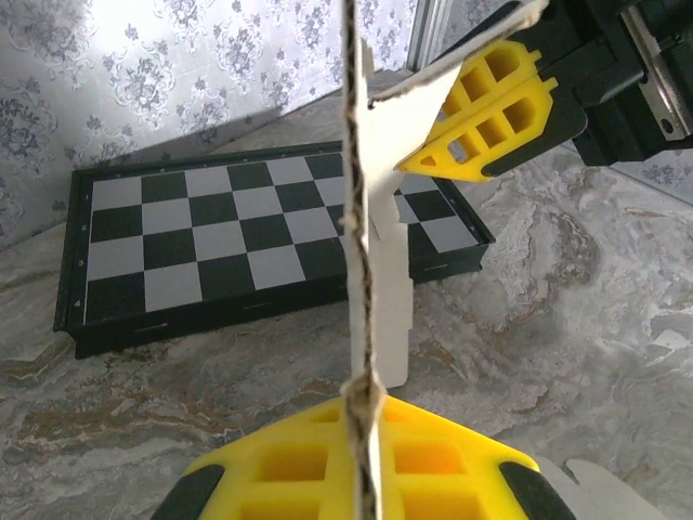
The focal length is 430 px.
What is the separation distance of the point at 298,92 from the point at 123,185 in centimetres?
27.8

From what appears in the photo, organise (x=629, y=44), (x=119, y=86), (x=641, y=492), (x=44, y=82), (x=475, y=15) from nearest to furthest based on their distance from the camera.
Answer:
(x=629, y=44) → (x=641, y=492) → (x=44, y=82) → (x=119, y=86) → (x=475, y=15)

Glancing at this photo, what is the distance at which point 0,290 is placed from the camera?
0.350 metres

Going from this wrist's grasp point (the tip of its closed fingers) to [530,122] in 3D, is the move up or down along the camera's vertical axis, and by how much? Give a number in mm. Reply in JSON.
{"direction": "up", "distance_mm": 85}

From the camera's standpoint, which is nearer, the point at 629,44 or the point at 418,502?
the point at 418,502

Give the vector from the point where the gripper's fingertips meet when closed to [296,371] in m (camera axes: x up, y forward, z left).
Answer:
(-0.051, 0.237, 0.045)

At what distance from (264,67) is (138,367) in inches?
14.50

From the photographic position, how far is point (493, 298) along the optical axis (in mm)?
396

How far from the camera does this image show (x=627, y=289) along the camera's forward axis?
418mm

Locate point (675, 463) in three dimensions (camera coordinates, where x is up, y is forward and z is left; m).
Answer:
(-0.148, 0.309, -0.237)

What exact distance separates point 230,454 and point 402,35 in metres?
0.746

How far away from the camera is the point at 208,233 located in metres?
0.361

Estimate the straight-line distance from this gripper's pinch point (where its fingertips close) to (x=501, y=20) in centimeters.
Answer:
13.2

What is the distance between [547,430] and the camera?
0.316 metres

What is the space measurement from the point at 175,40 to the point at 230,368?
12.37 inches

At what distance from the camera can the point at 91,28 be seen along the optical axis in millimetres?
344

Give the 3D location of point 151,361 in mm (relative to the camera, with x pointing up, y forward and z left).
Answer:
(-77, 323, 154)

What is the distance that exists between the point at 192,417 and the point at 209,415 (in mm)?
12

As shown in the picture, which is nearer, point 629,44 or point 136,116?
point 629,44

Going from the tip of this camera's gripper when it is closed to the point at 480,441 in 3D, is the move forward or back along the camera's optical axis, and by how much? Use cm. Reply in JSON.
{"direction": "back", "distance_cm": 2.4}

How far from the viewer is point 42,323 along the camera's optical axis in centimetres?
33.5

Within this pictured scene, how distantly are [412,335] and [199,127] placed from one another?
330 mm

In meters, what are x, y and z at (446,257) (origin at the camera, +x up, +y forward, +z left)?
(0.003, 0.380, -0.085)

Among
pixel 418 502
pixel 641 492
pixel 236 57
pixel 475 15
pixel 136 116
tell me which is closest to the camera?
pixel 418 502

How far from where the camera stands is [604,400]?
0.336 m

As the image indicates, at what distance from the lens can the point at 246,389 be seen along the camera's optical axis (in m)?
0.316

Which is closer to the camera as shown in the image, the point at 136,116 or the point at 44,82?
the point at 44,82
